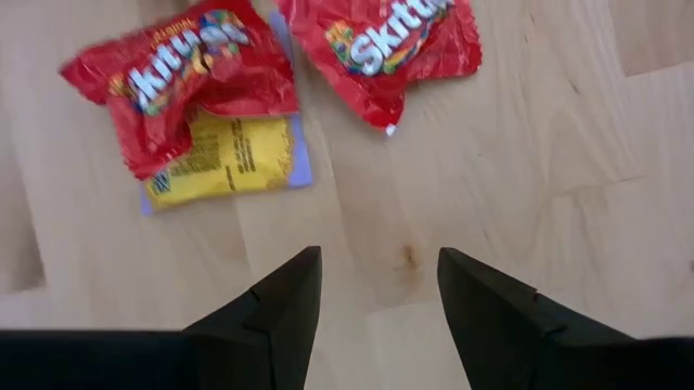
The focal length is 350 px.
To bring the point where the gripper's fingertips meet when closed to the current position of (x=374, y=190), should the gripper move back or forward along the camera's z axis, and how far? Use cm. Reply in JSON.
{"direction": "forward", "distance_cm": 5.0}

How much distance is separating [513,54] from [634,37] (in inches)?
2.21

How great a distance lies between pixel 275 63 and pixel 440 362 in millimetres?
150

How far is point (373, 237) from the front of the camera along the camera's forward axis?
159mm

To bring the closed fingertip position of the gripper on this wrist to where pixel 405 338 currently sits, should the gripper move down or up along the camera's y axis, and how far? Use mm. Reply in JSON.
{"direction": "down", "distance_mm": 46}

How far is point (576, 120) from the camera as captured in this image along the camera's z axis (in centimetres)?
15.9

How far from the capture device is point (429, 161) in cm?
15.9

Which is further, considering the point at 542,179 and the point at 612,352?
the point at 542,179

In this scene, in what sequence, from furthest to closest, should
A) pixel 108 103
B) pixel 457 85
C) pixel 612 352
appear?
pixel 457 85 > pixel 108 103 > pixel 612 352

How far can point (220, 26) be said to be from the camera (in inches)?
5.42

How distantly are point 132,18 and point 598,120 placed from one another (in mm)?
217

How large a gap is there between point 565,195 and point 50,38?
0.805 feet

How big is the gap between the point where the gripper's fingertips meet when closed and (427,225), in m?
0.06

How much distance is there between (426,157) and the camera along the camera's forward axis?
0.521 feet

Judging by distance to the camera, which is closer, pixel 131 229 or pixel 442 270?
pixel 442 270

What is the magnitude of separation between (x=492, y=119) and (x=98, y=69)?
0.17 meters

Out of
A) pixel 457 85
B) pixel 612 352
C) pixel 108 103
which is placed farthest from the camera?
pixel 457 85

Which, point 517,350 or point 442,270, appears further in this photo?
point 442,270

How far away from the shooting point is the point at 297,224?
159 millimetres

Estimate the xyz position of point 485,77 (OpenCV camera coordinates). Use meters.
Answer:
(0.062, -0.054, 0.159)

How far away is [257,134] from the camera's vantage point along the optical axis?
0.488 ft

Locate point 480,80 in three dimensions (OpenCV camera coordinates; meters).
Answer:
(0.060, -0.053, 0.159)

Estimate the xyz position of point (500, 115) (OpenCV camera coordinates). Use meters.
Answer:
(0.069, -0.037, 0.159)

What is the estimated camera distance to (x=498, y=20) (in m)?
0.16

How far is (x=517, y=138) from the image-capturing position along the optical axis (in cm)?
15.9

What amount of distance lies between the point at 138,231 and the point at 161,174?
0.104 feet

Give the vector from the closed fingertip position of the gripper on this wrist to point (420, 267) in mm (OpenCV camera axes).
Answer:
(22, 14, 50)
